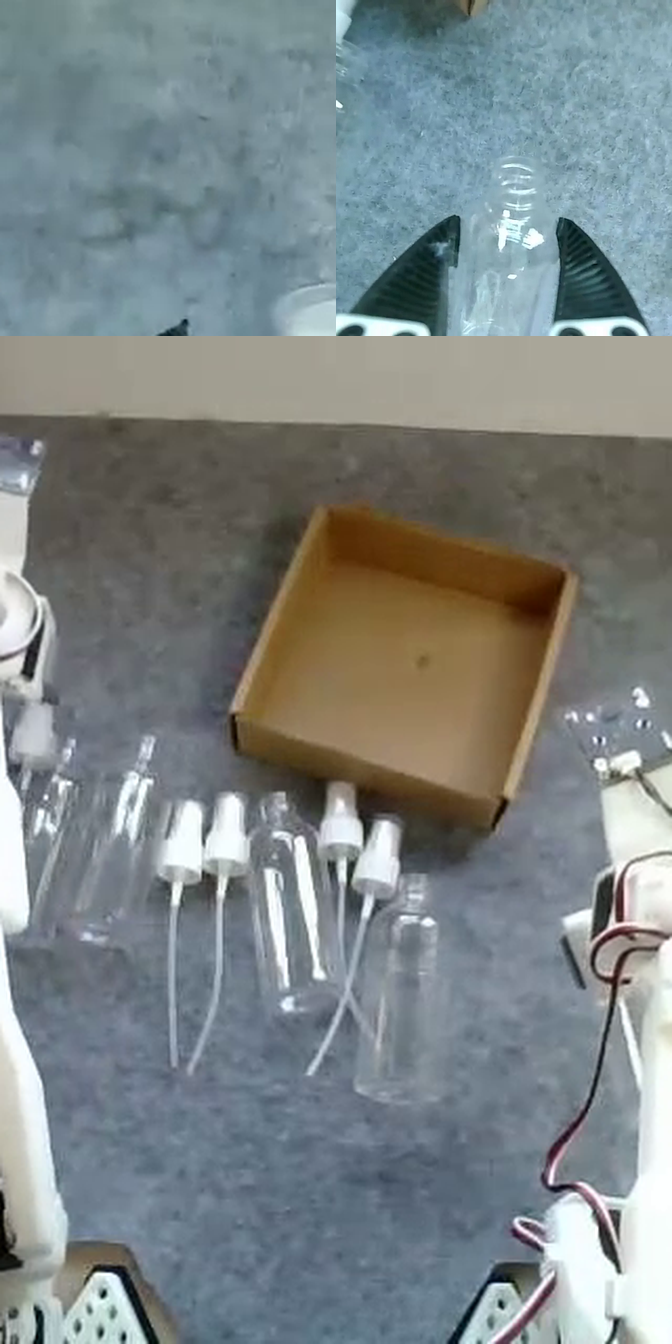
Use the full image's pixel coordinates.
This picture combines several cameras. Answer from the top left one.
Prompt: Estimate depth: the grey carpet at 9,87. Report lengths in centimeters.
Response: It's about 15.0 centimeters away.

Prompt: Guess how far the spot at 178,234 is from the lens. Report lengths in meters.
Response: Looks like 0.146 meters.

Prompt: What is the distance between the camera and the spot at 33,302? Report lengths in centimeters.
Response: Depth: 15.3 centimeters.

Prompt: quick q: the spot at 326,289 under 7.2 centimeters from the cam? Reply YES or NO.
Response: NO

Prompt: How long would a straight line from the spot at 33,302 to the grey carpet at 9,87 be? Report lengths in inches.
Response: Close to 1.7 inches.

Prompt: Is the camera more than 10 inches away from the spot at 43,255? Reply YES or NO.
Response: NO

